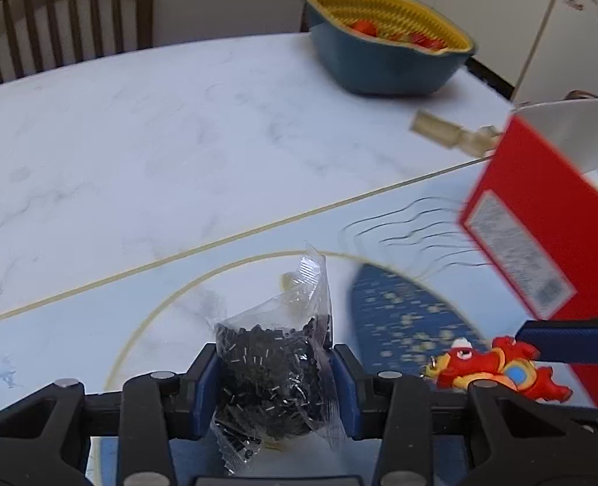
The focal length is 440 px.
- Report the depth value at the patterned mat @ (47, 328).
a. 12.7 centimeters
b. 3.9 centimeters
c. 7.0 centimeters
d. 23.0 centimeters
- d.
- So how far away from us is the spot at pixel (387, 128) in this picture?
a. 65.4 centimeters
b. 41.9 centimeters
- b.
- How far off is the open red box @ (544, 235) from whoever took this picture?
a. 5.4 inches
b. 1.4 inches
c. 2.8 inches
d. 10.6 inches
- d.
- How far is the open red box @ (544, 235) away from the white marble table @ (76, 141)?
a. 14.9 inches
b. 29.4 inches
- a.
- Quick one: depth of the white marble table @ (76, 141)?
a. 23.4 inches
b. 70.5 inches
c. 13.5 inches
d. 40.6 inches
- c.
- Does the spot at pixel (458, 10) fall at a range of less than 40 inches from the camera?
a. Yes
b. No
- b.
